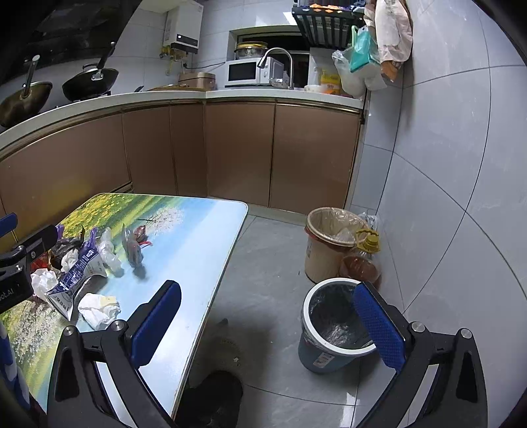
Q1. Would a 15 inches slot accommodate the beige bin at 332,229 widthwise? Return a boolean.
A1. True

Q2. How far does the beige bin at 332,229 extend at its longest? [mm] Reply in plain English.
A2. In real life, the beige bin at 332,229 is about 338 millimetres long.

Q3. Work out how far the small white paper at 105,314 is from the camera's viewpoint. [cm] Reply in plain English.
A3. The small white paper at 105,314 appears at a camera distance of 20 centimetres.

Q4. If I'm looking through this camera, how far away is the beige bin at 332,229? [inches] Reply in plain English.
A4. Relative to the camera, the beige bin at 332,229 sits at a depth of 35 inches.

